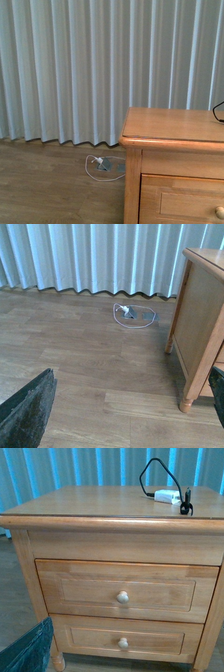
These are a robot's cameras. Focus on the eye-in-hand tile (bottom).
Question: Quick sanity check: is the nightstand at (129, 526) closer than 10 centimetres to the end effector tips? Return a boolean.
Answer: false

